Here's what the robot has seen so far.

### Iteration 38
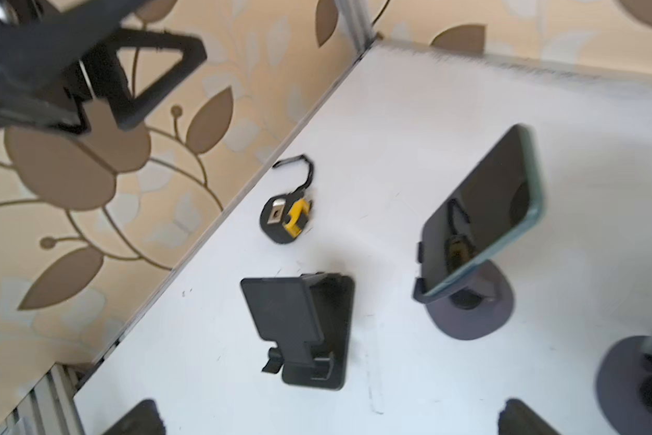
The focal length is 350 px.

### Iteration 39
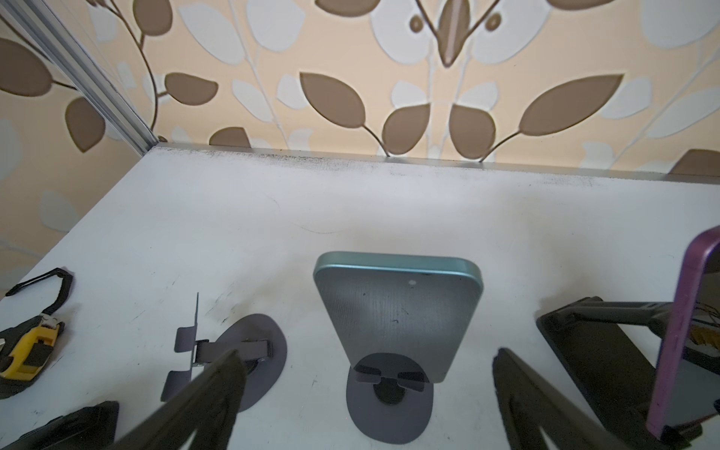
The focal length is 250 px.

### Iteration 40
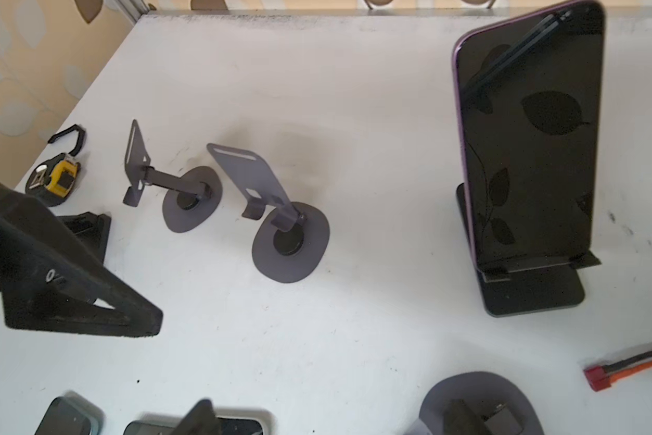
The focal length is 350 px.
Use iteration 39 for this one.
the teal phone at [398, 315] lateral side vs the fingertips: right
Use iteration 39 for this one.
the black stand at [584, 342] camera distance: 0.246 m
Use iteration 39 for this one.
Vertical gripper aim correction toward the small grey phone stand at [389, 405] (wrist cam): down
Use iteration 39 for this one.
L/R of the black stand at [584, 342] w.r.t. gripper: right
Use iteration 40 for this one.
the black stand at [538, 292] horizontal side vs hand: right
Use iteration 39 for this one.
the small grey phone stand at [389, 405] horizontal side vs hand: right
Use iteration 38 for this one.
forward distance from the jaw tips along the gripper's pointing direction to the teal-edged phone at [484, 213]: 0.158 m
